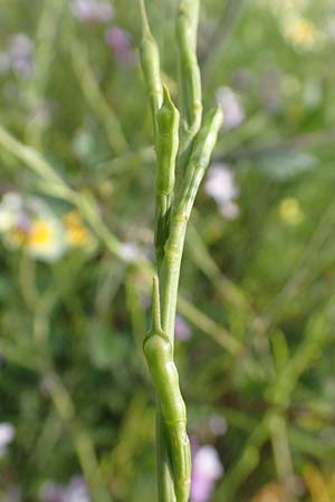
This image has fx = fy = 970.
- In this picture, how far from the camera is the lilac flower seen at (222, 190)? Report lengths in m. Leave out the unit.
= 0.354
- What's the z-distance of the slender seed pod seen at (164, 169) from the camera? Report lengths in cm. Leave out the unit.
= 17.3
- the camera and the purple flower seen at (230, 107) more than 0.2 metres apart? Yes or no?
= yes
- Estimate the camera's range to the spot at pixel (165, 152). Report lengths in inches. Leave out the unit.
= 6.8
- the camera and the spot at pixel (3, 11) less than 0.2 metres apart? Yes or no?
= no
